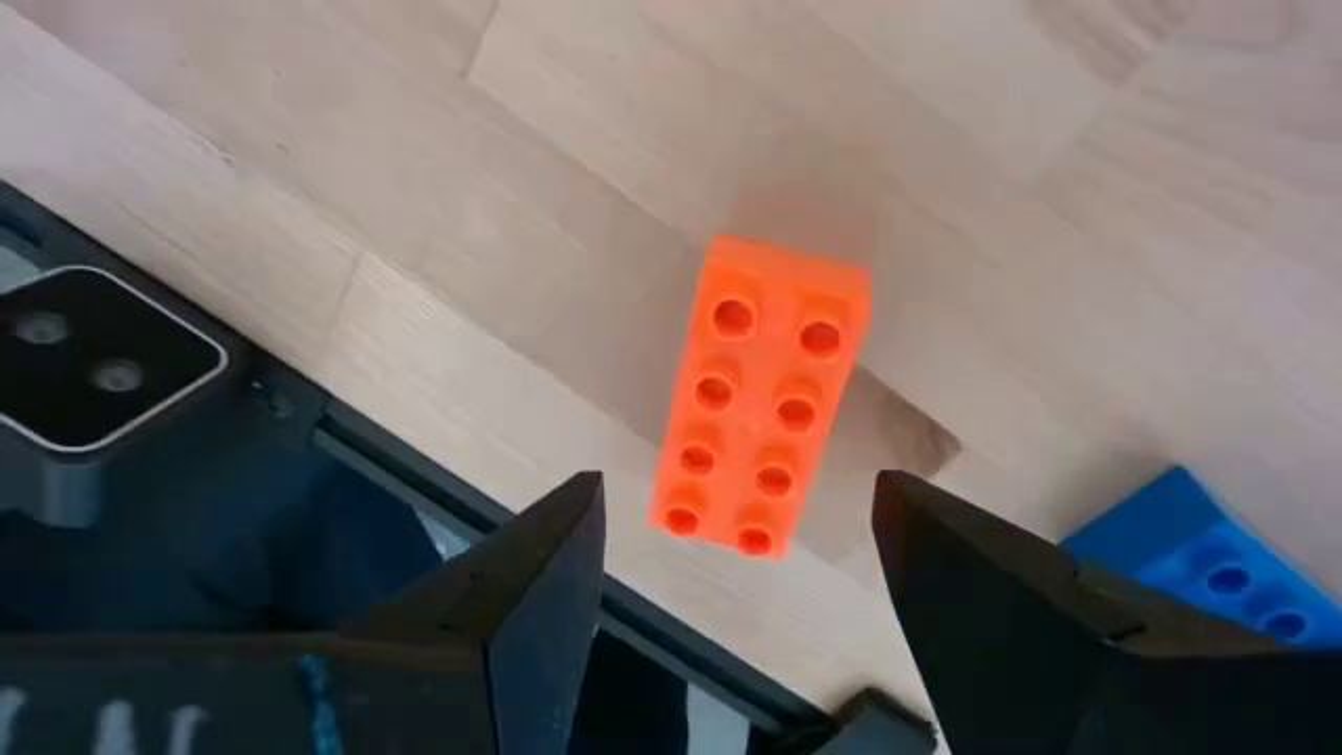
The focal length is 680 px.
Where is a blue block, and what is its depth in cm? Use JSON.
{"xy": [1215, 567], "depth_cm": 13.6}
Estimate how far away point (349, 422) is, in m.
0.19
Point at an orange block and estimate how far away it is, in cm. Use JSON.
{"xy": [758, 395], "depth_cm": 13.8}
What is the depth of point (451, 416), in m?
0.18
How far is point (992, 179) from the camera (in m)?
0.13
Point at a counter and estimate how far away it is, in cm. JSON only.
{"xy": [1007, 189], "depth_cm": 12.9}
